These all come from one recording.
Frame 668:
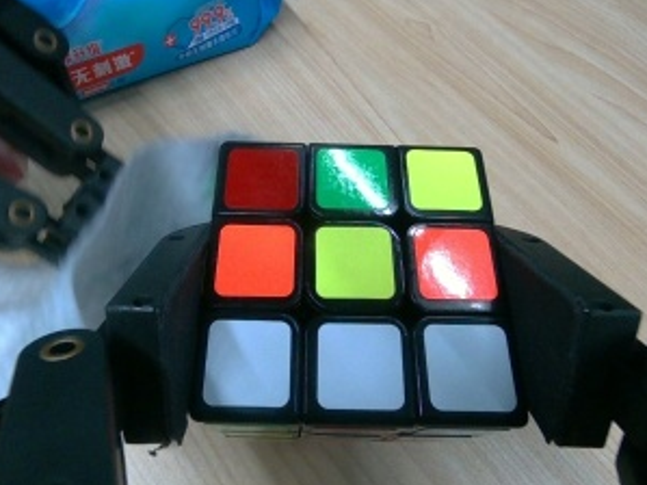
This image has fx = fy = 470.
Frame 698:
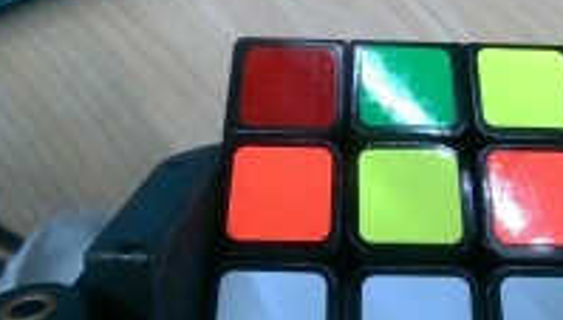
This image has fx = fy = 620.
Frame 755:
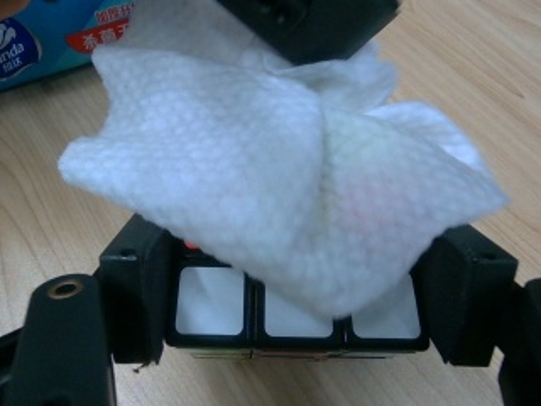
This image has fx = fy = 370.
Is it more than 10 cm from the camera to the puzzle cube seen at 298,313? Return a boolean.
False
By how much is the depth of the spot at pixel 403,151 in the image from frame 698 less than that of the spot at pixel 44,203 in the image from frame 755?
9.0 cm
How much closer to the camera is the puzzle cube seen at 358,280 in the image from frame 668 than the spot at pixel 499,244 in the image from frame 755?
10.7 cm
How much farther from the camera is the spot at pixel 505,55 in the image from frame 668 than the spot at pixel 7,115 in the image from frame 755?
8.9 cm
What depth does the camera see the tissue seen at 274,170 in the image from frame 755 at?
7.3 cm
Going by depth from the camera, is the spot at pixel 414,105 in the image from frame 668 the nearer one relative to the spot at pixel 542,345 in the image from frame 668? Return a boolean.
False
